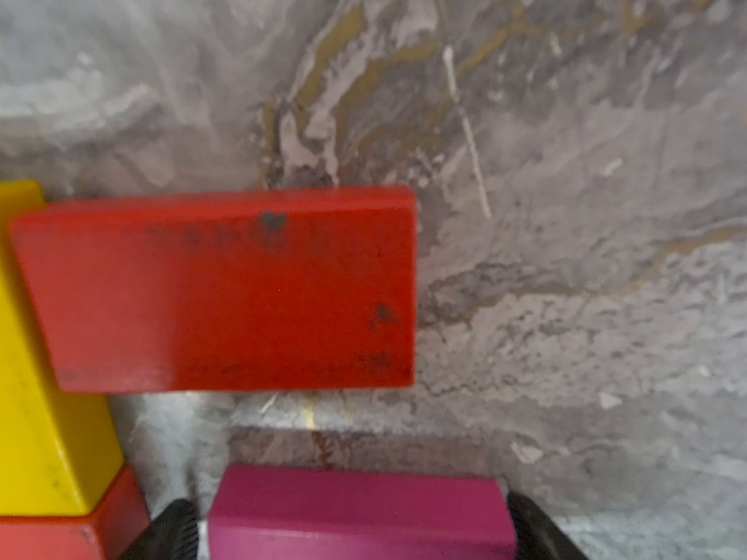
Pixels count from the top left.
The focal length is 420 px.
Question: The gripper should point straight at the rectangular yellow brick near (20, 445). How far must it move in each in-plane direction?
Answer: To center the rectangular yellow brick near (20, 445) on the tool axis, the gripper moves 62 millimeters left and 29 millimeters up.

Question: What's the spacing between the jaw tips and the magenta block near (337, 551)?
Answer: Right now, the magenta block near (337, 551) is 15 millimeters from the gripper tips.

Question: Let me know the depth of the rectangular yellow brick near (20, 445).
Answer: Judging by eye, the rectangular yellow brick near (20, 445) is 77 millimeters from the camera.

